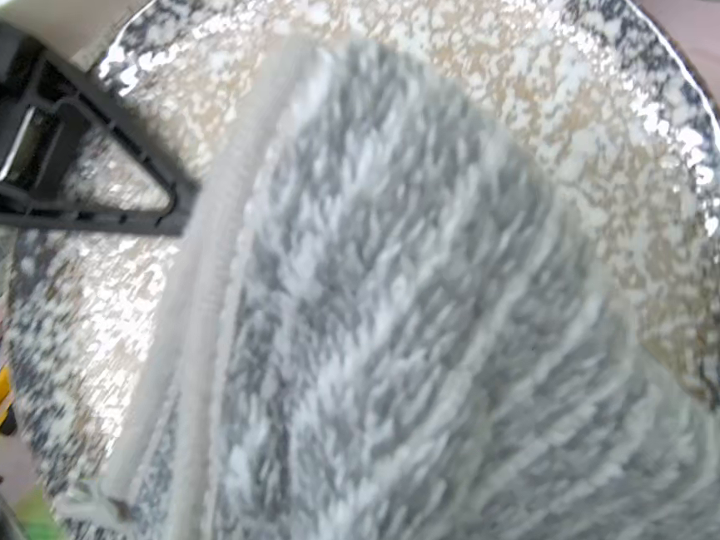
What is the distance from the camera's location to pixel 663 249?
18.0cm

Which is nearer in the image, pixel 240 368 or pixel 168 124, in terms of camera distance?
pixel 240 368

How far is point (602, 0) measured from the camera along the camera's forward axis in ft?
0.607

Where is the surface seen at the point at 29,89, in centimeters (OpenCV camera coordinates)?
(-12.2, -6.2, 21.0)

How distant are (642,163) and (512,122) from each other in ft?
0.146

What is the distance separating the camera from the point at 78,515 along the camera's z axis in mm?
208

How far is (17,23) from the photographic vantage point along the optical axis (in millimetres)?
217

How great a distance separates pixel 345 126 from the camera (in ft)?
0.250

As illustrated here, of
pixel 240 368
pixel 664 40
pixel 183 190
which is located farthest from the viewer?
pixel 183 190

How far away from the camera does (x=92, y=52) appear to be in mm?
254

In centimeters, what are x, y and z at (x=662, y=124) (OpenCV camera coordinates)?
(9.9, -4.4, 18.1)

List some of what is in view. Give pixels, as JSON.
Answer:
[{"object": "fluffy grey striped towel", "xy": [424, 345]}]

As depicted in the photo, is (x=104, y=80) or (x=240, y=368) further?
(x=104, y=80)

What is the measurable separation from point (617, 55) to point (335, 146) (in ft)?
0.493

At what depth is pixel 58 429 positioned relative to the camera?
220mm

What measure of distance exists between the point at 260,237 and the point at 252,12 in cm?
17.5

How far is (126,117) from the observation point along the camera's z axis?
8.70 inches

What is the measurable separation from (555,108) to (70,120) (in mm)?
182
